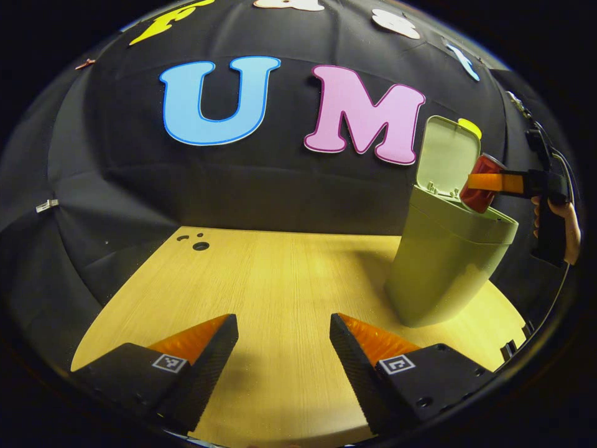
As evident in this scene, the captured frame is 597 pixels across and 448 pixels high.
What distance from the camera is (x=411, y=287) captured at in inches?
13.28

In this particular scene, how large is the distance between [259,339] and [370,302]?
0.260 metres

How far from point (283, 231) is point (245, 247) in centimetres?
15.2

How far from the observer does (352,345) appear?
10.0cm

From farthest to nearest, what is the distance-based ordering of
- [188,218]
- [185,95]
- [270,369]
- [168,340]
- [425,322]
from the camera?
[188,218] → [185,95] → [425,322] → [270,369] → [168,340]

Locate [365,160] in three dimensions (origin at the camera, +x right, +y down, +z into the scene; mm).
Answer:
(202, -212, 540)

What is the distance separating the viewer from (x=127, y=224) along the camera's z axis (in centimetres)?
51.1

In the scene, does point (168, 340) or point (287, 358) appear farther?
point (287, 358)

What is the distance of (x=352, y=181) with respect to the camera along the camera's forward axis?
0.577 meters

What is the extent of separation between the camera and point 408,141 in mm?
497

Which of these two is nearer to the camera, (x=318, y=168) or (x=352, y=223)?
(x=318, y=168)

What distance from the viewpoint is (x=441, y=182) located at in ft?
1.192

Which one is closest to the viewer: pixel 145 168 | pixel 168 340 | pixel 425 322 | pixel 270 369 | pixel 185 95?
pixel 168 340

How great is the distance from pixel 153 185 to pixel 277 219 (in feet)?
1.422

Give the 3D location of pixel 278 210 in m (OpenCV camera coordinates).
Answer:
(-0.063, -0.048, 0.620)

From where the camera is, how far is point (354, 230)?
690mm

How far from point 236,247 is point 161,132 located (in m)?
0.464

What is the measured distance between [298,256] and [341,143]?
387mm

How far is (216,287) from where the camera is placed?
1.319 ft

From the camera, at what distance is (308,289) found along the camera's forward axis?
43.7 cm

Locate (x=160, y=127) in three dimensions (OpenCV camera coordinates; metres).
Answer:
(-0.389, -0.324, 0.405)

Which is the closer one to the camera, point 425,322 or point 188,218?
point 425,322

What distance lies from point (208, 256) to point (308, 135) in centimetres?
47.3
